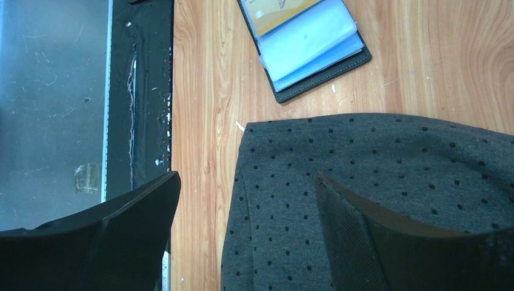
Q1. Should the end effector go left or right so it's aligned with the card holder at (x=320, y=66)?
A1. Right, that's it.

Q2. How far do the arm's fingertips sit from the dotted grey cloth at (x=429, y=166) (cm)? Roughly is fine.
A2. That's about 17 centimetres.

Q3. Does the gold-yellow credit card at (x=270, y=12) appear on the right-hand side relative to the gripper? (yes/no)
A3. Yes.

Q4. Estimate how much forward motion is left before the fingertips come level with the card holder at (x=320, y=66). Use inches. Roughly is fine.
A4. That'd be 6 inches.

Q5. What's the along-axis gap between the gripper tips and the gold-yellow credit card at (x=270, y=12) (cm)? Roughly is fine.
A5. About 22 centimetres.

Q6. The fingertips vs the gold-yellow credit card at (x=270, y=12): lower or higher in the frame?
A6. In the frame, the fingertips appear lower than the gold-yellow credit card at (x=270, y=12).

